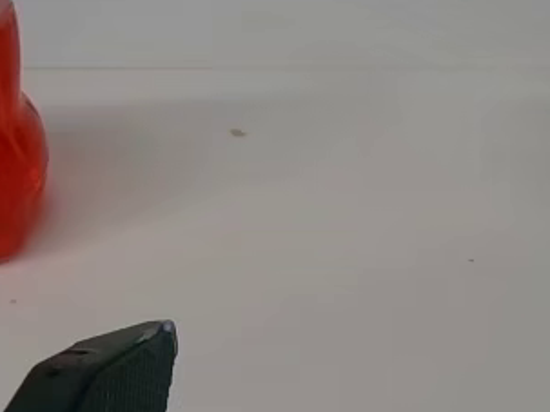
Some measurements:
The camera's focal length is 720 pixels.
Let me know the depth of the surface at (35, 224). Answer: 22.6 cm.
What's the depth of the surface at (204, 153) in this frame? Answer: 25.9 cm.
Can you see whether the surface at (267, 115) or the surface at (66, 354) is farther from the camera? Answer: The surface at (267, 115).
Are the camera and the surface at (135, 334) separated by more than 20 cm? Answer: No.
